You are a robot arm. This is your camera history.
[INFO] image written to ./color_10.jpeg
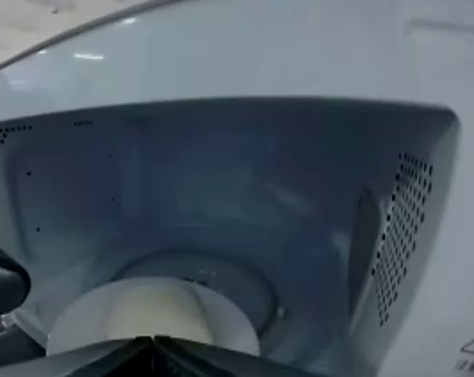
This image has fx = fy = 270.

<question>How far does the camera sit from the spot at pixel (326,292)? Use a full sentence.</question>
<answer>As far as I can tell, the spot at pixel (326,292) is 271 mm from the camera.</answer>
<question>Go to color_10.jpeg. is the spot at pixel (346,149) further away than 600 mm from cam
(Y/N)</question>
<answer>N</answer>
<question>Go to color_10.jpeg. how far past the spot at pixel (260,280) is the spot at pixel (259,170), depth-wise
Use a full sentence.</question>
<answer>How much farther the spot at pixel (259,170) is than the spot at pixel (260,280) from the camera: 77 mm.</answer>
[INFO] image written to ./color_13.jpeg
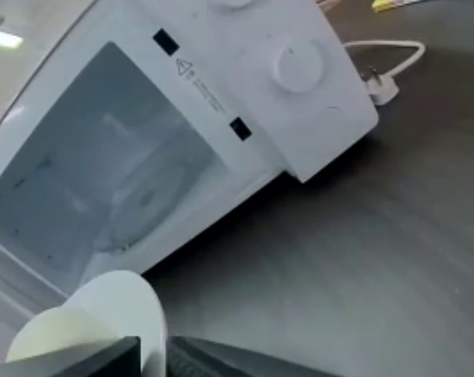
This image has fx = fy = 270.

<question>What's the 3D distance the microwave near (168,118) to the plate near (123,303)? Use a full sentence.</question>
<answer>The 3D distance between the microwave near (168,118) and the plate near (123,303) comes to 431 mm.</answer>
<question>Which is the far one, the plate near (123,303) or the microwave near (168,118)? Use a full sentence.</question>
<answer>Between the plate near (123,303) and the microwave near (168,118), the one lying at greater depth is the microwave.</answer>
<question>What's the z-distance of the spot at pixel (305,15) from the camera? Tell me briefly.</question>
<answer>The depth of the spot at pixel (305,15) is 197 mm.</answer>
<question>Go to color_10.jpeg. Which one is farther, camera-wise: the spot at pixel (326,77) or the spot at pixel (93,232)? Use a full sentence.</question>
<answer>Looking at the spot at pixel (326,77) and the spot at pixel (93,232), the one further back is the spot at pixel (93,232).</answer>
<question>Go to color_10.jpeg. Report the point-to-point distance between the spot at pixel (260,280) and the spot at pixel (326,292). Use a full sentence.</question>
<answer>The actual distance between the spot at pixel (260,280) and the spot at pixel (326,292) is close to 69 mm.</answer>
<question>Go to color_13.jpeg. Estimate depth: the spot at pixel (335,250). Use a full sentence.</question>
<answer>The distance from the camera to the spot at pixel (335,250) is 211 mm.</answer>
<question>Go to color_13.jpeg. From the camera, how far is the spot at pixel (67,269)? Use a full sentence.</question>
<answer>Seen from the camera, the spot at pixel (67,269) lies at a depth of 333 mm.</answer>
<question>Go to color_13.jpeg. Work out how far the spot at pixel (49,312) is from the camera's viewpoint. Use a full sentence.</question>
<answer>The photo places the spot at pixel (49,312) at a depth of 118 mm.</answer>
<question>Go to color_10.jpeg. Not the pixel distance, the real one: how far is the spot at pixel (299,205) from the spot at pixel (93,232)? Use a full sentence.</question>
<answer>distance from the spot at pixel (299,205) to the spot at pixel (93,232) is roughly 269 mm</answer>
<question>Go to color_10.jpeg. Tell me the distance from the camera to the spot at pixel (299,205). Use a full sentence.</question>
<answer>The distance from the camera to the spot at pixel (299,205) is 356 mm.</answer>
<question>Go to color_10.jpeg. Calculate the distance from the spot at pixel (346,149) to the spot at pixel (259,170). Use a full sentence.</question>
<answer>Going straight from the spot at pixel (346,149) to the spot at pixel (259,170) covers 111 mm.</answer>
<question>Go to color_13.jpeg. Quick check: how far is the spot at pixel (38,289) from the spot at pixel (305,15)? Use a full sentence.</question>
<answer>Between the spot at pixel (38,289) and the spot at pixel (305,15), the distance is 417 mm.</answer>
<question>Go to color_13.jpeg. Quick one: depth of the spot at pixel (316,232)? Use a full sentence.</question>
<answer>The spot at pixel (316,232) lies at roughly 235 mm from the camera.</answer>
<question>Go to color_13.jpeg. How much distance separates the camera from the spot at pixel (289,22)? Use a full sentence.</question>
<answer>Relative to the camera, the spot at pixel (289,22) sits at a depth of 197 mm.</answer>
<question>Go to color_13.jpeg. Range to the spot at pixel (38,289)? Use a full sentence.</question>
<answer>The scene depth at the spot at pixel (38,289) is 271 mm.</answer>
